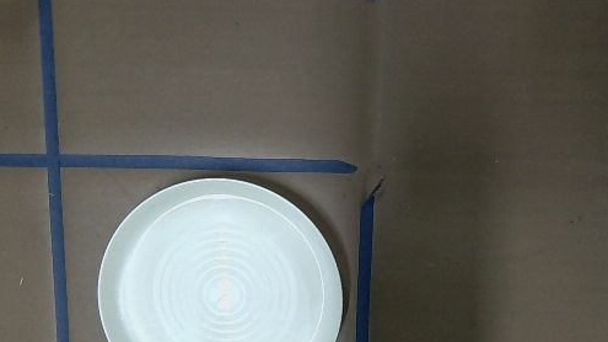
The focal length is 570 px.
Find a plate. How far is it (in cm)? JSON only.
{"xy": [221, 288], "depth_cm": 43.5}
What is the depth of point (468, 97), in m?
0.410
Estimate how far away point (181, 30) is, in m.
0.409
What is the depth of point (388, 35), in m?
0.404
